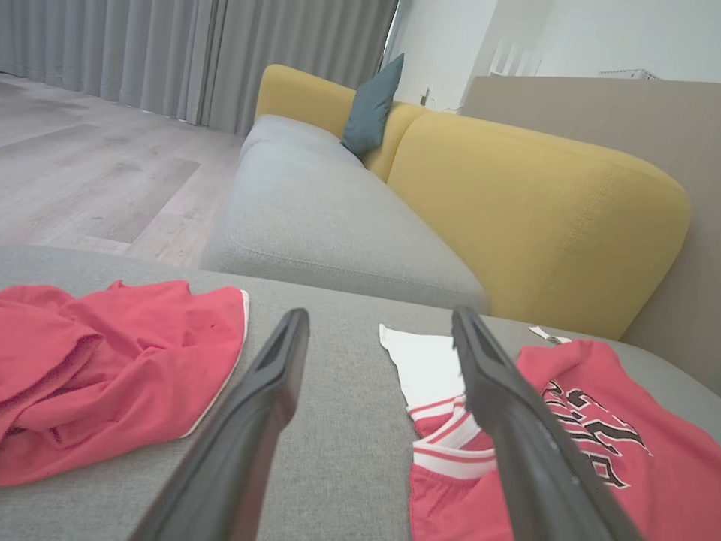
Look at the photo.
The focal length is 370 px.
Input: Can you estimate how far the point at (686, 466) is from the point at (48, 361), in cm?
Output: Approximately 53.6 cm.
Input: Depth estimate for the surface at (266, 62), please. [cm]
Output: Approximately 323.7 cm.
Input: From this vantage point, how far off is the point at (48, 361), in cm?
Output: Approximately 20.7 cm.
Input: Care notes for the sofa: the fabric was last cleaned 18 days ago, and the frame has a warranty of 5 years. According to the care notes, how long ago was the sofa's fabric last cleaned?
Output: 18 days ago
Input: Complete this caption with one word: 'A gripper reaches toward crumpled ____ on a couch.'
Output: Clothes
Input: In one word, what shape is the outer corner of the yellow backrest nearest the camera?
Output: Rounded
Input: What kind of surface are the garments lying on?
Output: They are lying on a grey, fabric-covered surface that looks like part of a sofa.
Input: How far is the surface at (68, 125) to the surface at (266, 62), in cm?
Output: Approximately 169.9 cm.
